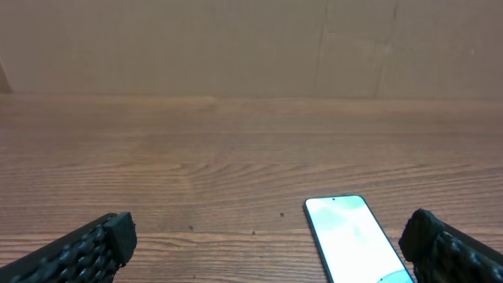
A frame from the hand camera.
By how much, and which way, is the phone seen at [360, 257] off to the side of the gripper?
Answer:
Right by 10.1 cm
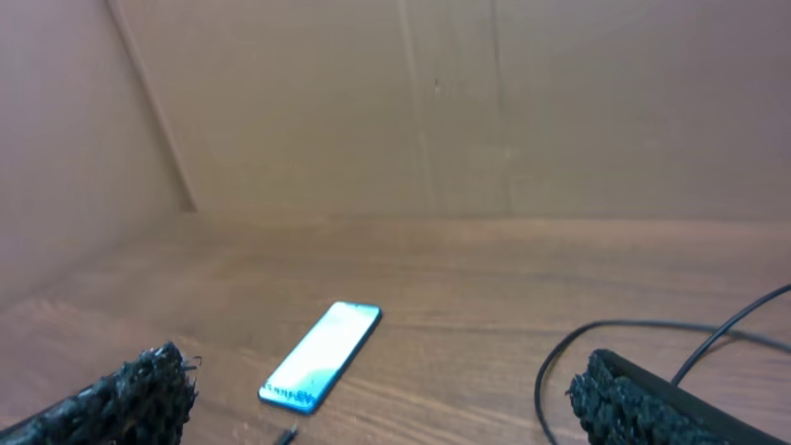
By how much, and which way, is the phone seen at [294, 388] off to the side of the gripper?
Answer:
Left by 10.2 cm
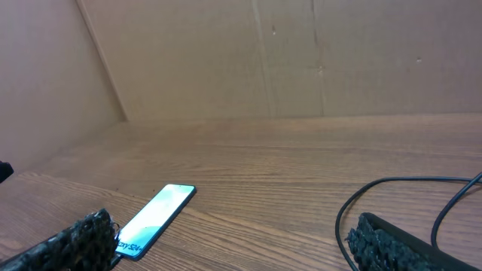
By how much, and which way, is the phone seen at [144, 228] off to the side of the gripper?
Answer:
Left by 15.1 cm
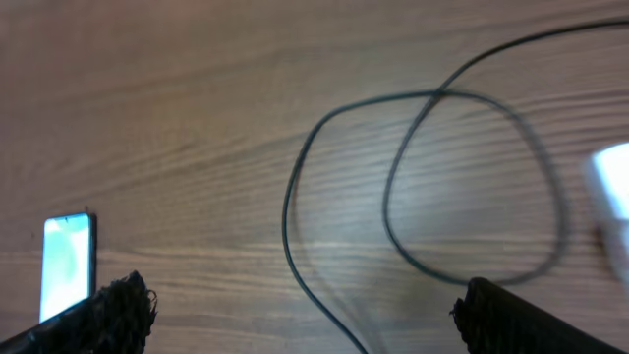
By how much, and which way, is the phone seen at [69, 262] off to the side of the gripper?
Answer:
Left by 29.7 cm
